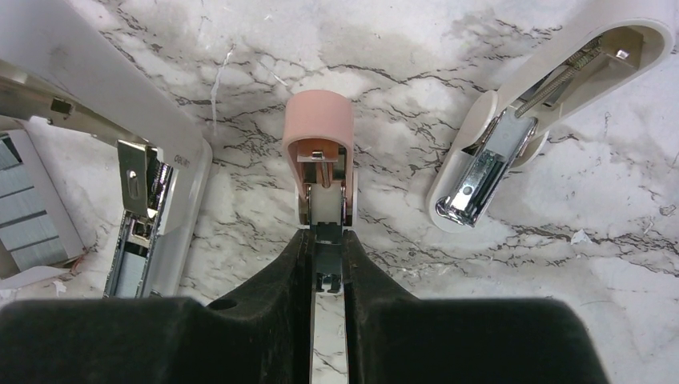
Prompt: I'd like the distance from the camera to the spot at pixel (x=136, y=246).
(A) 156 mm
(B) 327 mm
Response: (A)

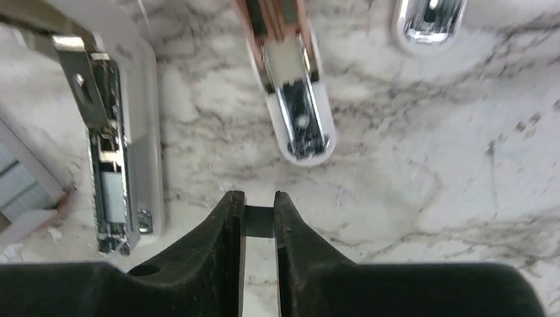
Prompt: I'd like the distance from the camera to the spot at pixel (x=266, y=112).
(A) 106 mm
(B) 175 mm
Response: (B)

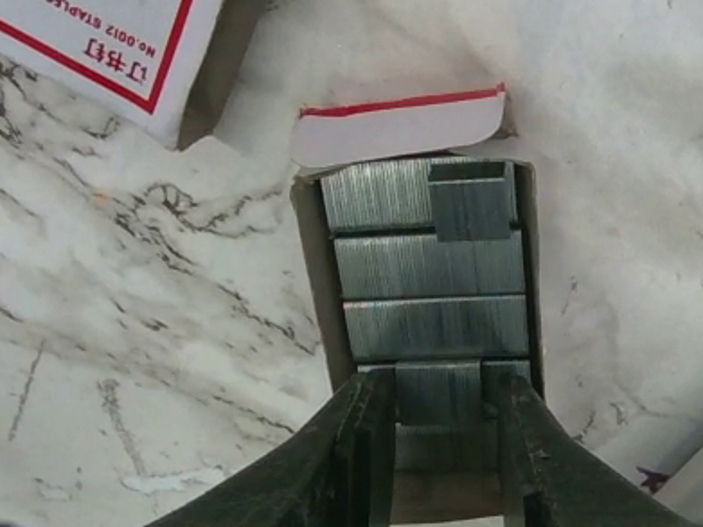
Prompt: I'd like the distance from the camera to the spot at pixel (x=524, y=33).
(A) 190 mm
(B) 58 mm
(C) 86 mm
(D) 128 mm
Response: (D)

